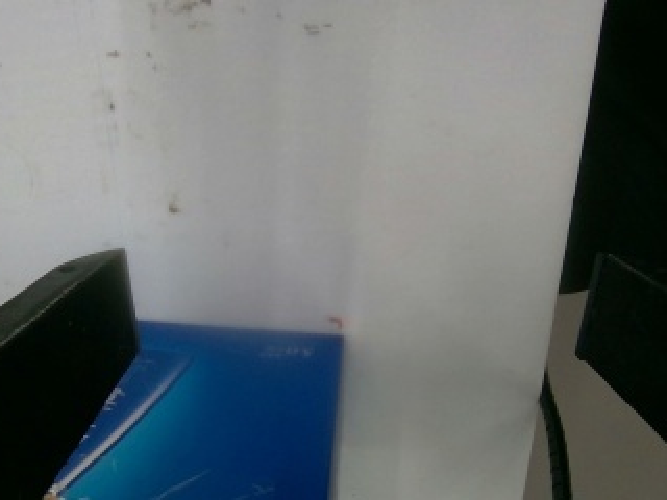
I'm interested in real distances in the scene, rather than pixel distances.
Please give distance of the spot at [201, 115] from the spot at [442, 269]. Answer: 7.3 inches
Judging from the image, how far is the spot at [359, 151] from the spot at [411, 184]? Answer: 1.5 inches
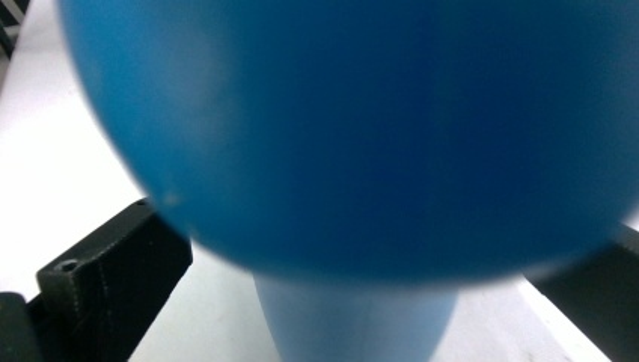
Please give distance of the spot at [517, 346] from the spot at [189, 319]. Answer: 5.8 inches
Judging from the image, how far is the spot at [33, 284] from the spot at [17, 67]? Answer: 10.0 inches
